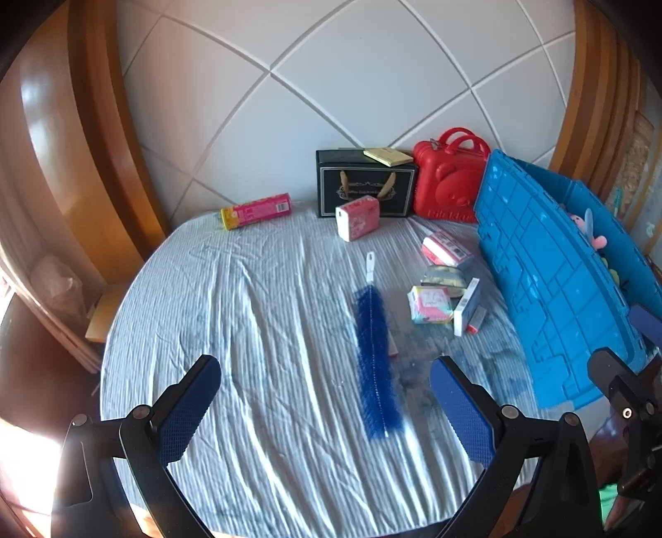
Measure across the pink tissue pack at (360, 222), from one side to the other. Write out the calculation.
Actual size ≈ 10.4 cm
Edges: (352, 200), (365, 235)
Size in pixels = √((365 - 352)² + (235 - 200)²) = 37 px
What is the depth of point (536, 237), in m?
0.37
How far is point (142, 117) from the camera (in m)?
0.52
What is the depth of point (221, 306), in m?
0.55
